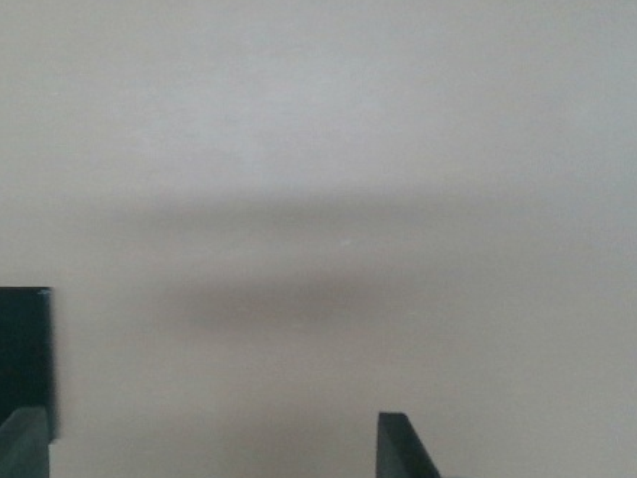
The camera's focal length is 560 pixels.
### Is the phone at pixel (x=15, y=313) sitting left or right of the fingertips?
Left.

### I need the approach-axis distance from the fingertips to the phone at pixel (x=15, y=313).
38.0 cm.

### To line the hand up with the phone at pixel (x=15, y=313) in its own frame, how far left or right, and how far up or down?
22.2 cm left and 7.5 cm down.

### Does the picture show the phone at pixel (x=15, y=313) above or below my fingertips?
Above.

